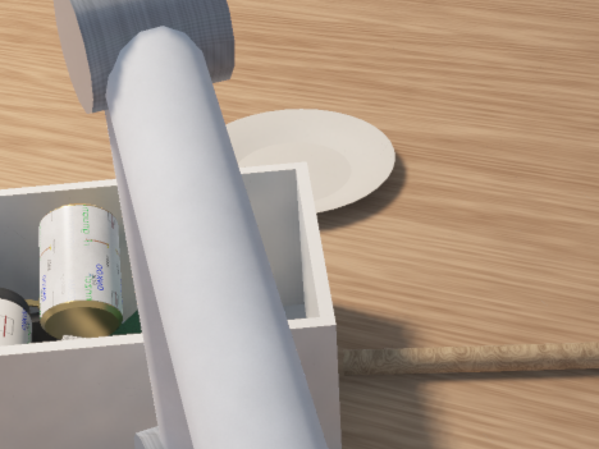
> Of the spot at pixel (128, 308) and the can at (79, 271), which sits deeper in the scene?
The spot at pixel (128, 308).
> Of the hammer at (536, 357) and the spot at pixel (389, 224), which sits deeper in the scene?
The spot at pixel (389, 224).
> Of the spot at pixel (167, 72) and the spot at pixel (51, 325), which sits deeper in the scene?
The spot at pixel (51, 325).
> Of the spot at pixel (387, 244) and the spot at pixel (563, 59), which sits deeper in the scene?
The spot at pixel (563, 59).
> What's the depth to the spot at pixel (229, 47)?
73.5 cm.
